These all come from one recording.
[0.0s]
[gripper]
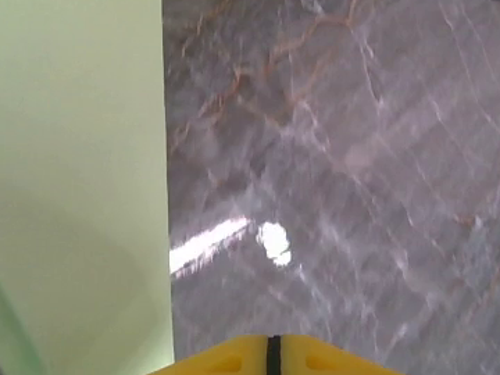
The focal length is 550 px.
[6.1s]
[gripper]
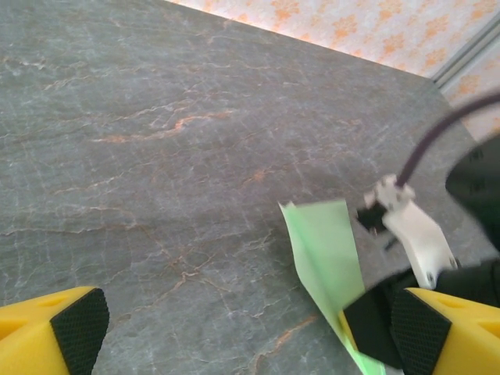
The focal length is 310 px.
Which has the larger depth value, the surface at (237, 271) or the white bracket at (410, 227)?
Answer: The surface at (237, 271).
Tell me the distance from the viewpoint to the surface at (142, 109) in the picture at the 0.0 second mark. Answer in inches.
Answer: About 4.2 in.
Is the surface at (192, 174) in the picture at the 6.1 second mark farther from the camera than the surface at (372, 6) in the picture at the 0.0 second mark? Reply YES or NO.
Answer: YES.
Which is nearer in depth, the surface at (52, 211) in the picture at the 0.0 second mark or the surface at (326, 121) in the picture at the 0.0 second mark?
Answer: The surface at (52, 211) in the picture at the 0.0 second mark.
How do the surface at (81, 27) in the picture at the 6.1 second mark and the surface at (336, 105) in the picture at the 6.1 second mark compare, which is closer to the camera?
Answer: The surface at (81, 27) in the picture at the 6.1 second mark.
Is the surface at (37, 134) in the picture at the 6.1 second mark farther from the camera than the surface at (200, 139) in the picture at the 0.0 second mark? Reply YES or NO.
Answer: YES.
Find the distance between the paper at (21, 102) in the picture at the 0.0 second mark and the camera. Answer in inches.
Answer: About 3.7 in.
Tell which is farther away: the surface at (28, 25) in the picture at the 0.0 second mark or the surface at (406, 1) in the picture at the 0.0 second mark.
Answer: The surface at (406, 1) in the picture at the 0.0 second mark.
